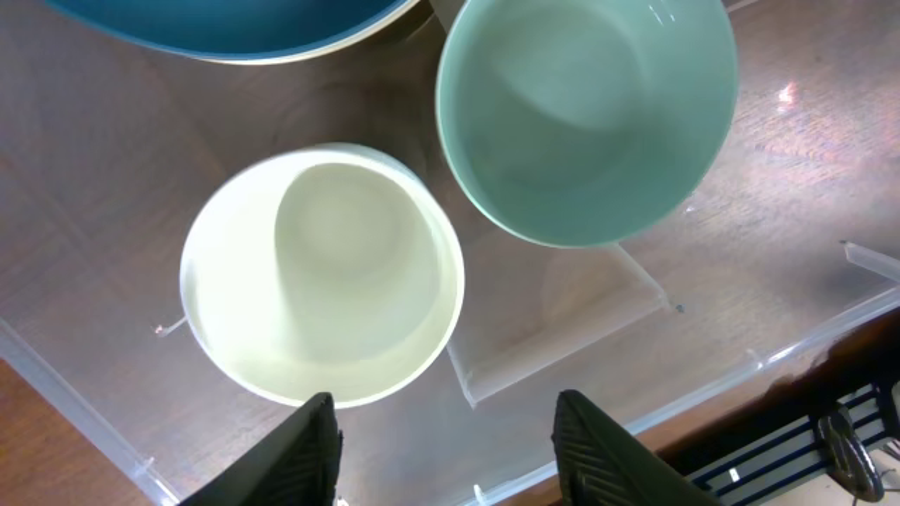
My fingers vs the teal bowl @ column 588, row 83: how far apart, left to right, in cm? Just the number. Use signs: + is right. 7.3
